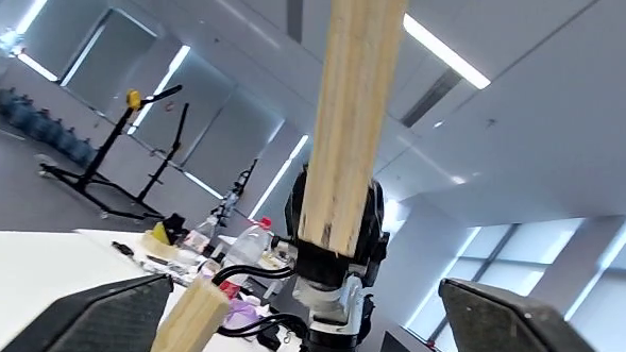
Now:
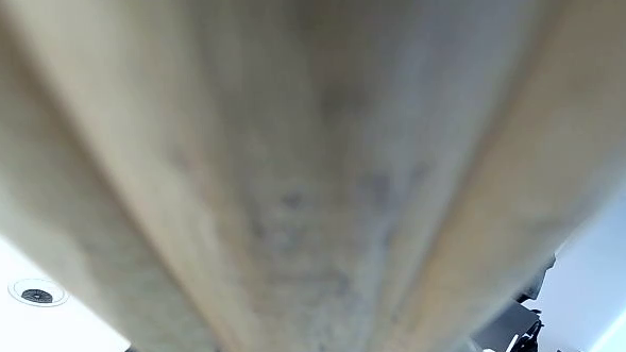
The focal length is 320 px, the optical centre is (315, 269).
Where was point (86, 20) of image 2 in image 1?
out of view
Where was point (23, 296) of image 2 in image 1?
out of view
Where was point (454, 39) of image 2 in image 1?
out of view
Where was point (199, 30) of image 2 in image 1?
out of view
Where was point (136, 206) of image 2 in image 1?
out of view
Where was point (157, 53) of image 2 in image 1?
out of view
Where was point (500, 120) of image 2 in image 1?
out of view
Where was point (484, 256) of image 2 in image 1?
out of view
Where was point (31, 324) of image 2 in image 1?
out of view
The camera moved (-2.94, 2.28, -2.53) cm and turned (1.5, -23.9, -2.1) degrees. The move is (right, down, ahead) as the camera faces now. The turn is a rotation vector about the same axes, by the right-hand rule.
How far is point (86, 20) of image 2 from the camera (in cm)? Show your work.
Same point in image 1: out of view, so can't triangulate
Estimated depth ≈ 3.1 cm
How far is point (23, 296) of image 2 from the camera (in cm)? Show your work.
Same point in image 1: out of view, so can't triangulate
Estimated depth ≈ 36.9 cm
